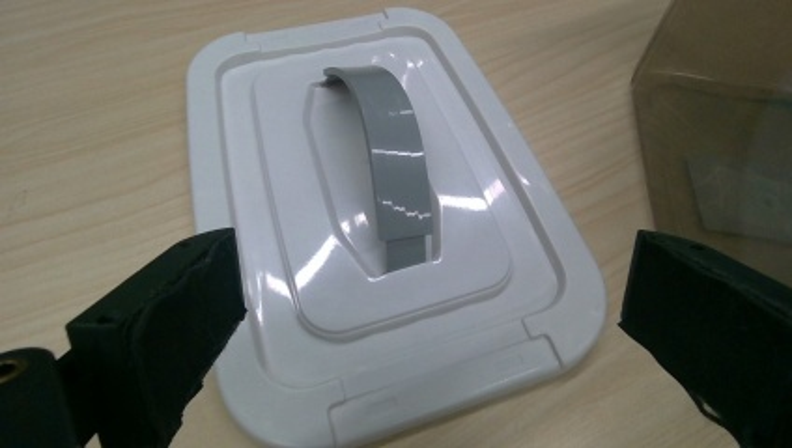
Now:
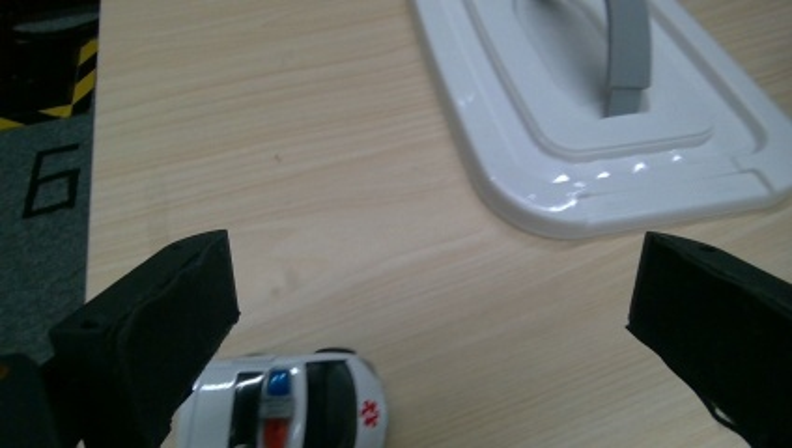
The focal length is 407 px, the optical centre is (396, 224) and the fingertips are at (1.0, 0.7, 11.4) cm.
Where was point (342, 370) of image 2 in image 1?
out of view
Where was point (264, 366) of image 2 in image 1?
out of view
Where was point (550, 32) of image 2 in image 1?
[340, 144]
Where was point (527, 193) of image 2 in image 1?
[263, 421]
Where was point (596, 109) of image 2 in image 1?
[377, 259]
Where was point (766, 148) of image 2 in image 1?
[563, 298]
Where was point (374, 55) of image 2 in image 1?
[133, 188]
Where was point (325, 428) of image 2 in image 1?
out of view
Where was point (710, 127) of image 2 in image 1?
[507, 271]
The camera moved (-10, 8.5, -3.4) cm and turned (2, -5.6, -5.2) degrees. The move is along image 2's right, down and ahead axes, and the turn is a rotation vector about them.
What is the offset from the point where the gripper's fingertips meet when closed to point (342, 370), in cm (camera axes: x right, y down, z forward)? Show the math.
Match in image 1: out of view, so can't triangulate
Depth ≈ 13.0 cm
Right of the camera = (x − centre x) × depth ÷ focal length = (342 − 396) × 13.0 ÷ 407 = -1.7 cm
Down from the camera = (y − centre y) × depth ÷ focal length = (370 − 224) × 13.0 ÷ 407 = 4.7 cm
From the fingertips = (right, down, depth) − fingertips = (-1.7, 4.7, 13.0) − (1.0, 0.7, 11.4) = (-2.7, 4.0, 1.6) cm
Would closing now pinch that exact spot? no
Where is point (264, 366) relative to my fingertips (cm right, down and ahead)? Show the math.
Match in image 1: out of view, so can't triangulate
Depth ≈ 12.1 cm
Right of the camera = (x − centre x) × depth ÷ focal length = (264 − 396) × 12.1 ÷ 407 = -3.9 cm
Down from the camera = (y − centre y) × depth ÷ focal length = (366 − 224) × 12.1 ÷ 407 = 4.2 cm
From the fingertips = (right, down, depth) − fingertips = (-3.9, 4.2, 12.1) − (1.0, 0.7, 11.4) = (-4.9, 3.5, 0.7) cm
Would closing now pinch that exact spot? no
